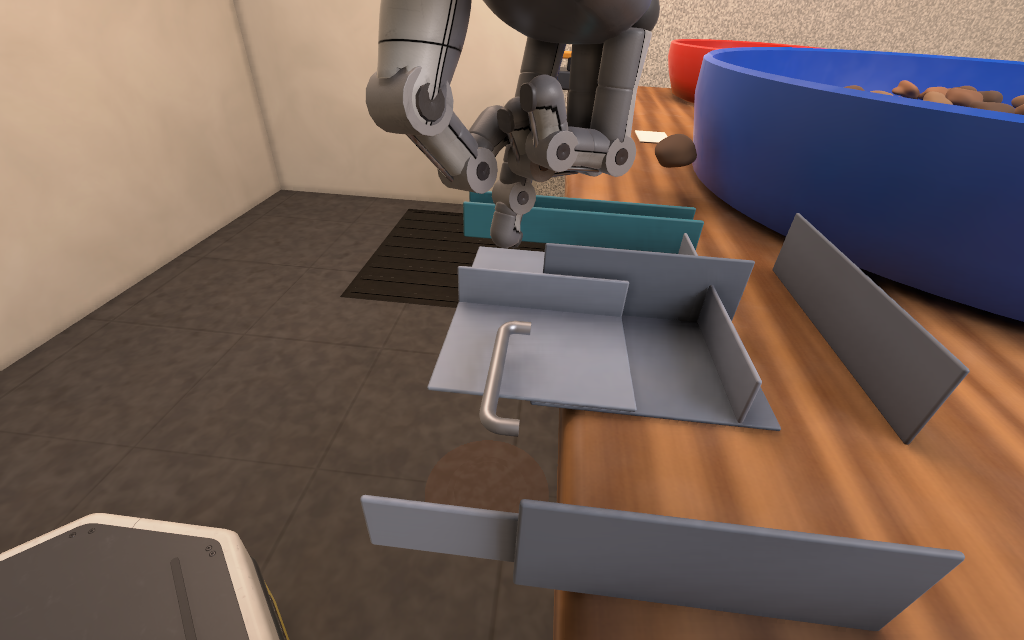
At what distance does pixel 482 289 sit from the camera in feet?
1.073

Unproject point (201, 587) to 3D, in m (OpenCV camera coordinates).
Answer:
(-0.412, 0.355, 0.602)

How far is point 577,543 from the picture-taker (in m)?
0.158

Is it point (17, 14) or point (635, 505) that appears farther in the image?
point (17, 14)

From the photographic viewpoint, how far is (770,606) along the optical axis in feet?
0.555

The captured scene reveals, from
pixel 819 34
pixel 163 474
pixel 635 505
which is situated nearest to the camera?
pixel 635 505

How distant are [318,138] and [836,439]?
2573 mm

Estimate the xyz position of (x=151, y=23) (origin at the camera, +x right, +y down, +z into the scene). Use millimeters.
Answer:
(-1291, -1062, 1626)

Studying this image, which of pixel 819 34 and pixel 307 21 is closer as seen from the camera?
pixel 819 34

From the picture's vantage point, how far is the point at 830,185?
390mm

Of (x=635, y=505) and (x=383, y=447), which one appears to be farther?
(x=383, y=447)

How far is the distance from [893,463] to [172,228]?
2.243 m

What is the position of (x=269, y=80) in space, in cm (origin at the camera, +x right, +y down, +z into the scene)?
(-116.6, -115.2, 218.3)

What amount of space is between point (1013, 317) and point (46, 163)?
6.749 feet

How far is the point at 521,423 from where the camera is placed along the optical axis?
1.195m

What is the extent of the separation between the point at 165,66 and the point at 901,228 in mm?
2268

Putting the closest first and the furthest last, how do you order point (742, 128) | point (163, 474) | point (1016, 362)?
point (1016, 362) < point (742, 128) < point (163, 474)

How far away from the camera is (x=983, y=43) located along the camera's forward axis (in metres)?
1.745

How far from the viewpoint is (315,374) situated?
1313 mm

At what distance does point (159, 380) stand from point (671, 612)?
4.958ft

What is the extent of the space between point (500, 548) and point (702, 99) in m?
0.560

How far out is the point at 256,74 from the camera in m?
2.174

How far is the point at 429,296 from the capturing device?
5.454 ft
